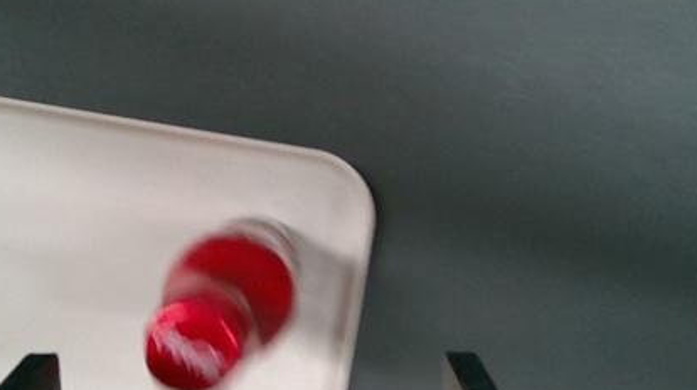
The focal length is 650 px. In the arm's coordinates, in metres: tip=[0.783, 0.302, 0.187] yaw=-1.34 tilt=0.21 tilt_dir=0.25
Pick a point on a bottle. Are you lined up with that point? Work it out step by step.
Bottle: pixel (199, 342)
Spot straight below the gripper: (256, 324)
Gap right in the picture ≈ -0.016 m
Gap up in the picture ≈ -0.001 m
Picture right, in the arm's axes = (cos(yaw), sin(yaw)) = (cos(-1.34), sin(-1.34)) = (0.229, -0.973)
Picture up, in the arm's axes = (-sin(yaw), cos(yaw)) = (0.973, 0.229)
Move = gap right × picture right + gap up × picture up = -0.016 × (0.229, -0.973) + (-0.001) × (0.973, 0.229) = (-0.005, 0.015) m
New position = tip + move = (0.783, 0.302) + (-0.005, 0.015) = (0.778, 0.317) m
Length of the move = √((-0.005)² + 0.015²) = 0.016 m
Lined up (within 0.02 m)? 0.016 < 0.02, so yes
